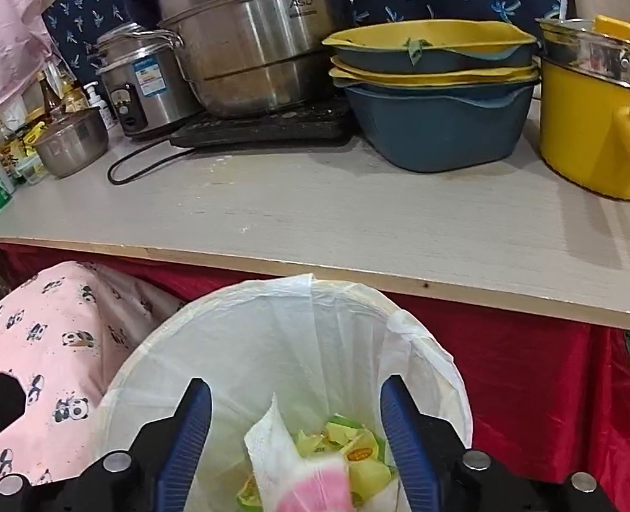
the point at <575, 103> camera range: 28 cm
depth to the point at <615, 191>: 29 cm
camera depth of the point at <524, 94>: 32 cm
point-to-point distance the point at <615, 191>–the point at <591, 80>: 11 cm
lens-to-point at <358, 385> distance: 33 cm
distance from the point at <524, 94> to the point at <575, 103>: 6 cm
lens-to-point at <591, 80> distance: 25 cm
